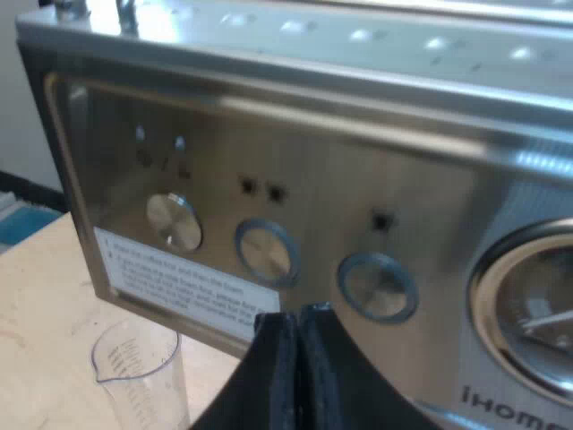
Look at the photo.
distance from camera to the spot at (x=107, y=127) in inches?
5.9 inches

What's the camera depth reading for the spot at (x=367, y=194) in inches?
4.7 inches

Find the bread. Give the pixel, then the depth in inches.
not in this picture

